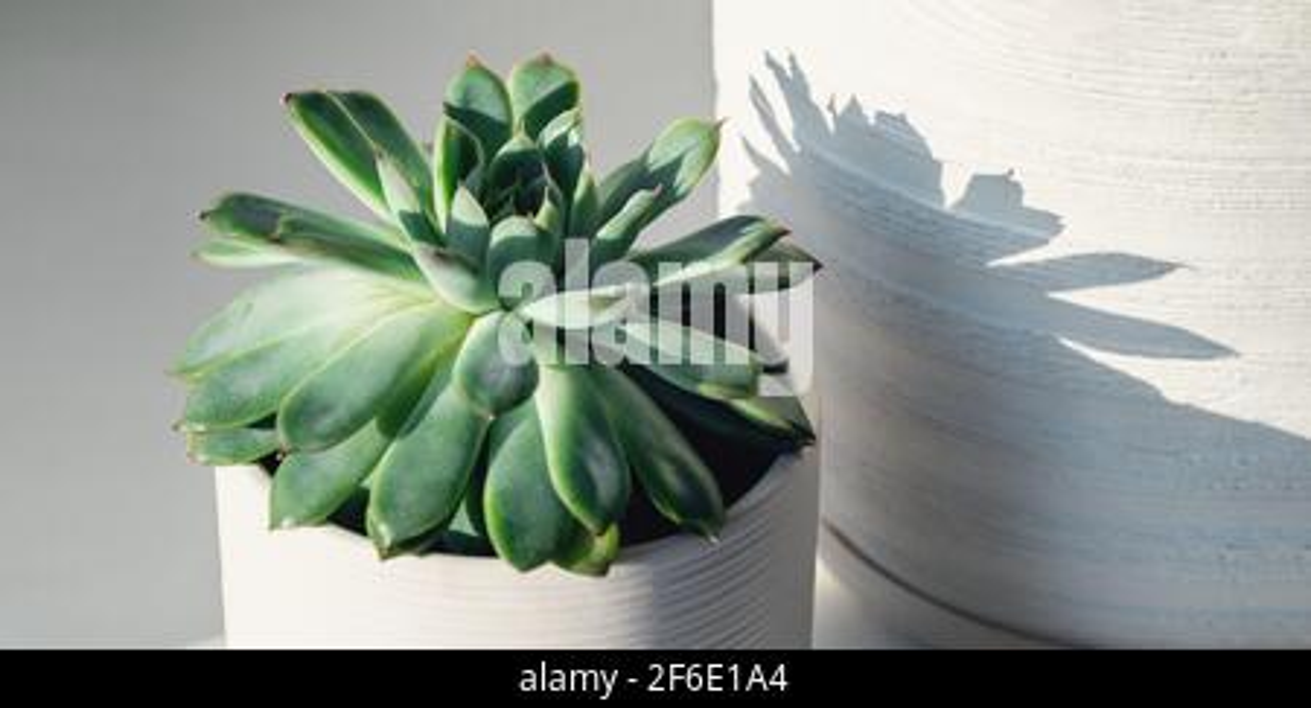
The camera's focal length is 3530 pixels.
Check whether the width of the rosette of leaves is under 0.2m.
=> Yes
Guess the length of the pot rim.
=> Estimated 0.110m.
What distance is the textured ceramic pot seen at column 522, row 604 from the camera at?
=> 0.690m from the camera.
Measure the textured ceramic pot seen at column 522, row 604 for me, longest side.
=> It's 0.116m long.
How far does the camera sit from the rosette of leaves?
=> 0.701m.
